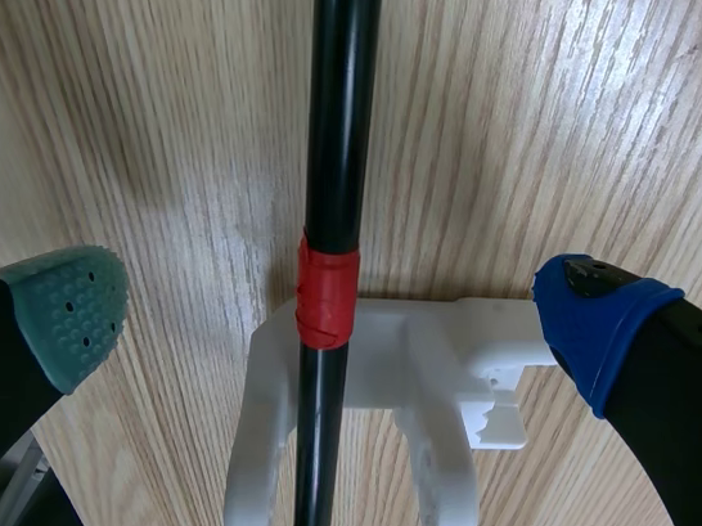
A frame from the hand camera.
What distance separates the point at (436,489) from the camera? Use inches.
About 4.5 in.
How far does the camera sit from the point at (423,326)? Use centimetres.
About 14.2 cm.
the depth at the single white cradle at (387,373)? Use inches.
About 5.6 in.
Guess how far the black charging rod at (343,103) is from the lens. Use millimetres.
About 86 mm.
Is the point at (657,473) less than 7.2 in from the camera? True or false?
True.
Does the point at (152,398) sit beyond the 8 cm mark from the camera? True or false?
True.
